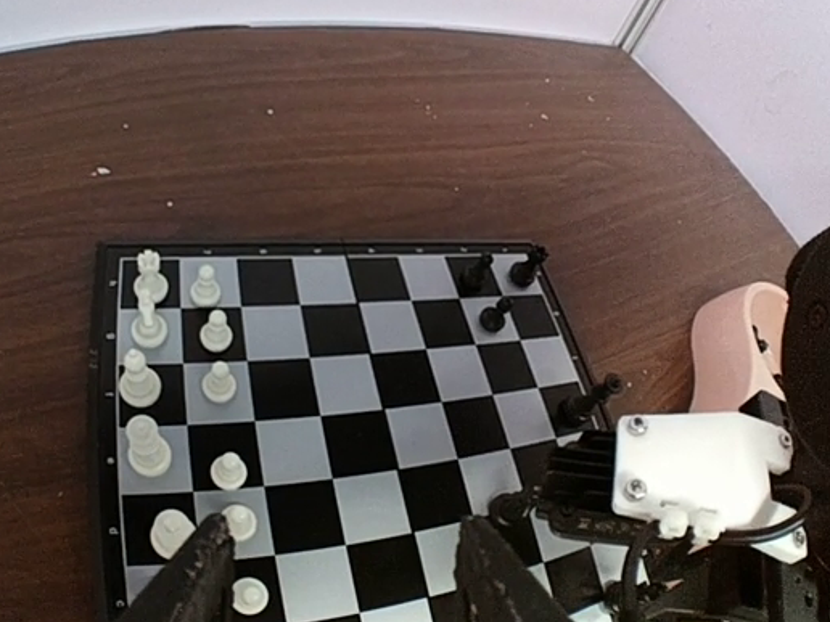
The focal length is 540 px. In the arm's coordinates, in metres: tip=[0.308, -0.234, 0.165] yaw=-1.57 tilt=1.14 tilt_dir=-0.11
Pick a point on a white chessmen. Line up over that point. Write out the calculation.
White chessmen: pixel (139, 383)
Going straight down, the gripper lands at: (269, 593)
Offset right in the picture ≈ -0.065 m
Offset up in the picture ≈ 0.081 m
Picture right, in the arm's axes = (cos(yaw), sin(yaw)) = (cos(-1.57), sin(-1.57)) = (0.001, -1.000)
Picture up, in the arm's axes = (-sin(yaw), cos(yaw)) = (1.000, 0.001)
Move = offset right * picture right + offset up * picture up = -0.065 * (0.001, -1.000) + 0.081 * (1.000, 0.001) = (0.081, 0.065) m
New position = tip + move = (0.308, -0.234) + (0.081, 0.065) = (0.389, -0.169) m
Length of the move = sqrt(0.081^2 + 0.065^2) = 0.104 m
Already lined up (within 0.02 m)? 0.104 >= 0.02, so no
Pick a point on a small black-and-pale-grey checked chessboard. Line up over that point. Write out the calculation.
Small black-and-pale-grey checked chessboard: pixel (382, 415)
Going straight down, the gripper lands at: (269, 593)
Offset right in the picture ≈ 0.050 m
Offset up in the picture ≈ 0.089 m
Picture right, in the arm's axes = (cos(yaw), sin(yaw)) = (cos(-1.57), sin(-1.57)) = (0.001, -1.000)
Picture up, in the arm's axes = (-sin(yaw), cos(yaw)) = (1.000, 0.001)
Move = offset right * picture right + offset up * picture up = 0.050 * (0.001, -1.000) + 0.089 * (1.000, 0.001) = (0.089, -0.050) m
New position = tip + move = (0.308, -0.234) + (0.089, -0.050) = (0.397, -0.284) m
Length of the move = sqrt(0.089^2 + (-0.050)^2) = 0.102 m
Already lined up (within 0.02 m)? 0.102 >= 0.02, so no
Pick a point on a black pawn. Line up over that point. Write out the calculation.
Black pawn: pixel (525, 270)
Going straight down, the gripper lands at: (269, 593)
Offset right in the picture ≈ 0.146 m
Offset up in the picture ≈ 0.191 m
Picture right, in the arm's axes = (cos(yaw), sin(yaw)) = (cos(-1.57), sin(-1.57)) = (0.001, -1.000)
Picture up, in the arm's axes = (-sin(yaw), cos(yaw)) = (1.000, 0.001)
Move = offset right * picture right + offset up * picture up = 0.146 * (0.001, -1.000) + 0.191 * (1.000, 0.001) = (0.191, -0.146) m
New position = tip + move = (0.308, -0.234) + (0.191, -0.146) = (0.499, -0.380) m
Length of the move = sqrt(0.191^2 + (-0.146)^2) = 0.240 m
Already lined up (within 0.02 m)? 0.240 >= 0.02, so no
